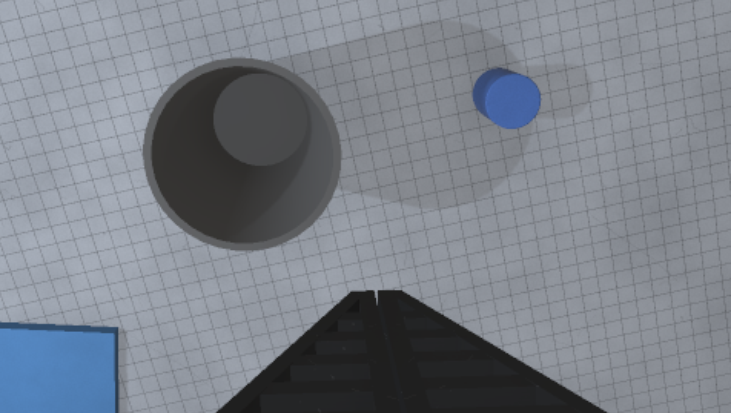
The direct distance between the cylinder at pixel (507, 97) and the tile at pixel (54, 381) works out to 27 centimeters.
The distance of the cup at pixel (241, 154) from the spot at (722, 315) is about 26 centimeters.
Between the cylinder at pixel (507, 97) and the tile at pixel (54, 381), the one more in the foreground is the cylinder.
The cup at pixel (241, 154) has a depth from the camera of 34 centimeters.
The direct distance between the spot at (92, 97) and the spot at (13, 350) works out to 14 centimeters.
From the spot at (568, 384) to the spot at (701, 313) it is 8 centimeters.
The depth of the spot at (404, 198) is 35 centimeters.
The distance from the camera to the spot at (13, 350) is 36 centimeters.
